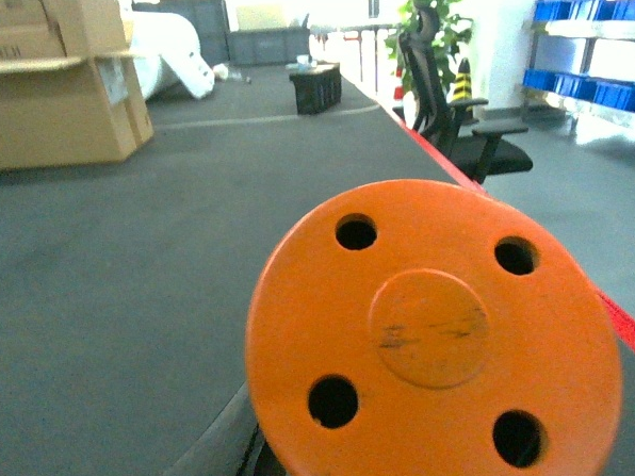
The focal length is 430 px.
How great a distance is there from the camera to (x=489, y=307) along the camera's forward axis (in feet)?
0.249

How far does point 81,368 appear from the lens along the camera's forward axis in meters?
0.462

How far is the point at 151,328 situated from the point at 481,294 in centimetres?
50.4

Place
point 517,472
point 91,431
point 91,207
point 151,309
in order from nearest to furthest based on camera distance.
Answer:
point 517,472
point 91,431
point 151,309
point 91,207

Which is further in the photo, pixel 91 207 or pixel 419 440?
pixel 91 207

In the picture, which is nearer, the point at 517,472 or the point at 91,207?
the point at 517,472

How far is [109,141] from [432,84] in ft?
4.368

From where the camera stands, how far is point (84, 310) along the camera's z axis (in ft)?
1.836

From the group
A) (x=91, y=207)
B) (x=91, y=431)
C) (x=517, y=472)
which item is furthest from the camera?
(x=91, y=207)

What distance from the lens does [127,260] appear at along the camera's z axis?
672mm

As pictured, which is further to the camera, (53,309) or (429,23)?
(429,23)

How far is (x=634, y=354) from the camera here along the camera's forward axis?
41.8 cm

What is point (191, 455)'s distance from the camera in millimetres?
72

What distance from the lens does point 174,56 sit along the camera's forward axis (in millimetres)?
1811

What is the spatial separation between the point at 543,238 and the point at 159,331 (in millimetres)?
497

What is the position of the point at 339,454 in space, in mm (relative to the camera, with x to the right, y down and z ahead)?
(4, 35, 68)

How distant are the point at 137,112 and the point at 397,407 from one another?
1.343 meters

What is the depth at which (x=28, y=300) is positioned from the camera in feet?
1.941

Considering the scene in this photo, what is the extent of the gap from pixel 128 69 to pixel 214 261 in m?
0.839

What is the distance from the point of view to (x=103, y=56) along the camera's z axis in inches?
41.16

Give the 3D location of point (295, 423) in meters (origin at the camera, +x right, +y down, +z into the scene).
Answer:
(-0.004, 0.031, 0.071)

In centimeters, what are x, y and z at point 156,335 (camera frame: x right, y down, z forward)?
(-18.7, 11.5, 50.2)
